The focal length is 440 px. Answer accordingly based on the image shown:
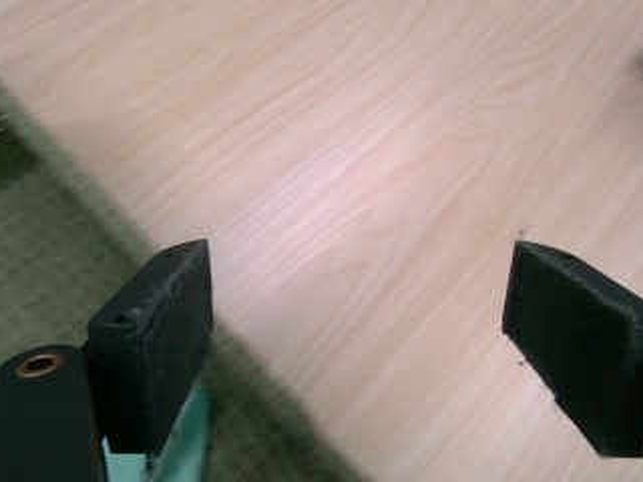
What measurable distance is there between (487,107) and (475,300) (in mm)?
154

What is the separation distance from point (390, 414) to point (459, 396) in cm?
4.0

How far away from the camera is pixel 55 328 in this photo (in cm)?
23.8

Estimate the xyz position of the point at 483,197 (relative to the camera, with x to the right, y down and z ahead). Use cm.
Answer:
(10.9, -2.9, 29.5)

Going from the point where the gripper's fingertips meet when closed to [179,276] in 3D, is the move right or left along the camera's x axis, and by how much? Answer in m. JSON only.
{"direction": "left", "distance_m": 0.037}

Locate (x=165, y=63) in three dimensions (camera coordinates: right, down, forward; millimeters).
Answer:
(-118, -135, 329)

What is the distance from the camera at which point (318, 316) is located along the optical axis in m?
0.255

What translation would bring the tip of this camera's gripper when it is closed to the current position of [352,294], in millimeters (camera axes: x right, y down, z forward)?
(9, 24, 148)

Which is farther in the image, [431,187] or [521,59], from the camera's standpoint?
[521,59]

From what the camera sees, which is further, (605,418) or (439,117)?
(439,117)

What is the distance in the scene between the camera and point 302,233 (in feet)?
0.903

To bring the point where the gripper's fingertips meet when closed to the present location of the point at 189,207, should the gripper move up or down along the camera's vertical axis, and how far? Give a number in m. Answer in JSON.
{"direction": "up", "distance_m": 0.029}

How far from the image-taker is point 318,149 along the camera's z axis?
302 mm

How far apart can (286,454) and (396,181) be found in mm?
180

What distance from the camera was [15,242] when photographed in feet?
0.843

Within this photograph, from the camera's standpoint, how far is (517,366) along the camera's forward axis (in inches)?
9.82

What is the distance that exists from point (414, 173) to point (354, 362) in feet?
0.441

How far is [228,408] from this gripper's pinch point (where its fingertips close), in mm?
149

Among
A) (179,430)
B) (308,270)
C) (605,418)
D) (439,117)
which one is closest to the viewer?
(605,418)

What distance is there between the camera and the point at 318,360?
0.245 metres

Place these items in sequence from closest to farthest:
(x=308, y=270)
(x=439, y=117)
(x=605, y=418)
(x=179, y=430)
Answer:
(x=605, y=418), (x=179, y=430), (x=308, y=270), (x=439, y=117)

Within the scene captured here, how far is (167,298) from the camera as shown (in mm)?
77

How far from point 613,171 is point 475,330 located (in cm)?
16.6

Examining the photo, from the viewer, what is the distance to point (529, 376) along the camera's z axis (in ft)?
0.811

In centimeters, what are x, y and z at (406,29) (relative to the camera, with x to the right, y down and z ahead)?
(7.1, -17.5, 35.9)

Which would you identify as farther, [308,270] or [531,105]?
[531,105]

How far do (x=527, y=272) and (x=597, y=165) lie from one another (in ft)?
0.901
